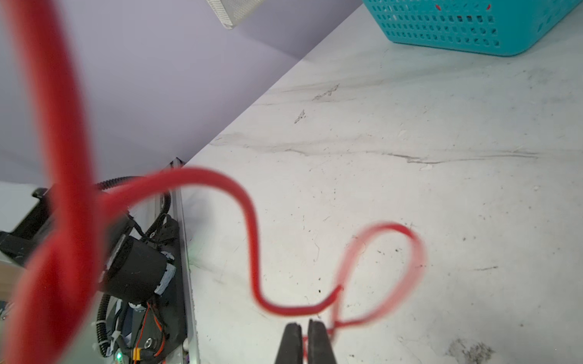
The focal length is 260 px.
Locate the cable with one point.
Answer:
[253,244]

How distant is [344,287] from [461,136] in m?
0.165

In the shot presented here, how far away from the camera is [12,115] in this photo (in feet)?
1.489

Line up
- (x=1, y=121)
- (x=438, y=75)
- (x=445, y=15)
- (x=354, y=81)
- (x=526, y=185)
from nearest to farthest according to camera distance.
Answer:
(x=526, y=185) < (x=445, y=15) < (x=438, y=75) < (x=354, y=81) < (x=1, y=121)

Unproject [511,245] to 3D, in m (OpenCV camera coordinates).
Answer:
(0.144, 0.039, 0.162)

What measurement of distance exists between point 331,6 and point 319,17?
0.115 feet

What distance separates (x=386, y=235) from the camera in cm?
21.3

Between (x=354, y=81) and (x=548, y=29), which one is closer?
(x=548, y=29)

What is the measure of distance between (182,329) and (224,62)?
1.500ft

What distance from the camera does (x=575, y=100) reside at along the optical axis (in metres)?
0.193

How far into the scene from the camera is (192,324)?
27.5cm

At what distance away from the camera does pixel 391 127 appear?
0.936 ft

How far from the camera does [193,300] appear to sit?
11.51 inches

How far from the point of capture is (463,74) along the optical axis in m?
0.272

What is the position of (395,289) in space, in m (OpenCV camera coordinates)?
(0.076, 0.074, 0.185)

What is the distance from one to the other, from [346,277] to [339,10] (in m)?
0.570

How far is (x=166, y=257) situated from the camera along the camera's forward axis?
0.336m

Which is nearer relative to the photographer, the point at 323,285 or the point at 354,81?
the point at 323,285
